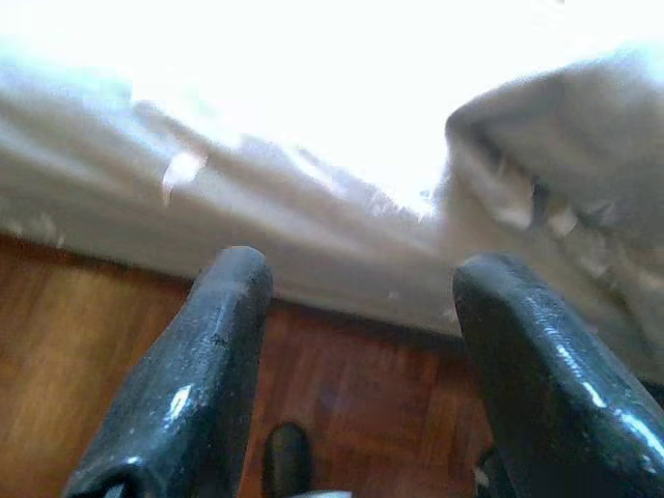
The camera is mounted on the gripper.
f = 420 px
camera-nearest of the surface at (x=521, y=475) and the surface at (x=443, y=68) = surface at (x=521, y=475)
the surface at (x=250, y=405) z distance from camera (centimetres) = 8.2
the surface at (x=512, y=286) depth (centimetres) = 7.9
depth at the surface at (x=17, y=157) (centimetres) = 30.2
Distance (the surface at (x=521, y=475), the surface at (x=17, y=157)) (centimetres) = 36.5
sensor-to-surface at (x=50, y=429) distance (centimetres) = 63.2
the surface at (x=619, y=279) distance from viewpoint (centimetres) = 28.2
